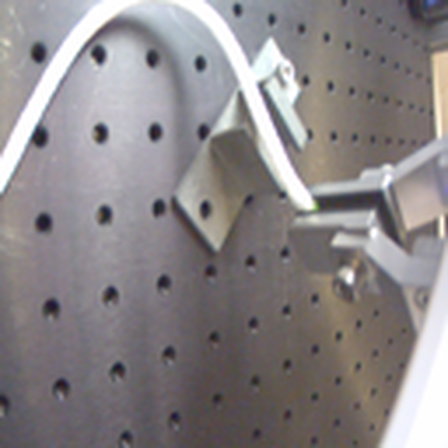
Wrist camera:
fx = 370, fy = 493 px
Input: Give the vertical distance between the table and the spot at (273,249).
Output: 0.0 in
